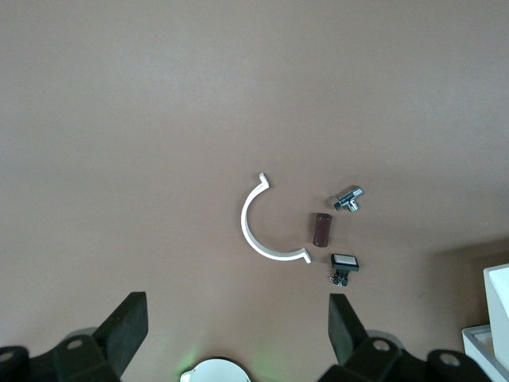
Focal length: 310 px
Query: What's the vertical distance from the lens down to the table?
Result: ~590 mm.
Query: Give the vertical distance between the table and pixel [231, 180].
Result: ~0 mm.
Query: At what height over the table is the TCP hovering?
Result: ~447 mm.
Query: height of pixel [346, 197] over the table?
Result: ~15 mm.
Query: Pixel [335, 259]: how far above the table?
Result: ~19 mm.
